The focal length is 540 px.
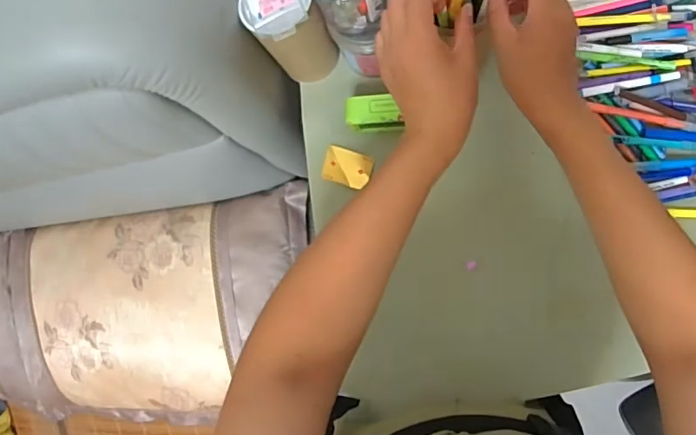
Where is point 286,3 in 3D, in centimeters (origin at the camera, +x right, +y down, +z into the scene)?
(-5.7, -17.4, 41.7)

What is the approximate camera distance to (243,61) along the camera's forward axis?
481 millimetres

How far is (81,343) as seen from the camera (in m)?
0.848

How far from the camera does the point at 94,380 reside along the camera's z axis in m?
0.871

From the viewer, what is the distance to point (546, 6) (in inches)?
14.17

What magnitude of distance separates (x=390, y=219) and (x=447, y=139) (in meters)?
0.076

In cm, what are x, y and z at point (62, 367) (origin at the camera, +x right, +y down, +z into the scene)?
(-54.3, 28.4, 86.2)

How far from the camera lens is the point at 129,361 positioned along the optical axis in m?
0.830

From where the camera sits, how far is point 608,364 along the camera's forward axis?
0.505 metres

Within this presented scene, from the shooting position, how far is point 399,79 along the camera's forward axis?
0.404m

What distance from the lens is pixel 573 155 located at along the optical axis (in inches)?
14.53

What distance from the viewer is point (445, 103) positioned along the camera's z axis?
1.266ft

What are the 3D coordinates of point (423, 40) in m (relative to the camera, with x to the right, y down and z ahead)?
(0.054, -0.131, 0.378)
